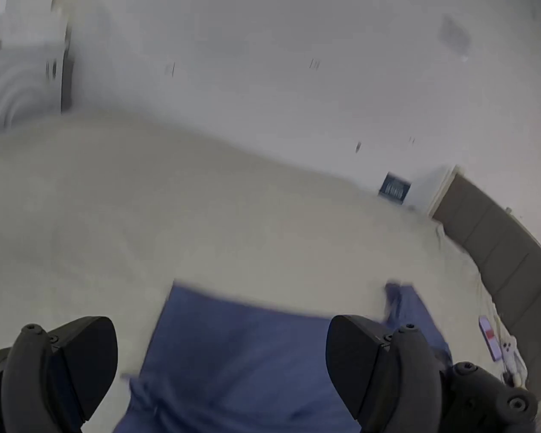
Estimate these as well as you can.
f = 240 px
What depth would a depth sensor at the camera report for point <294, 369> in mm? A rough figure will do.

324

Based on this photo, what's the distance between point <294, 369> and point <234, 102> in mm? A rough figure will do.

1053

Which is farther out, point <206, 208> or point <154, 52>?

point <154, 52>

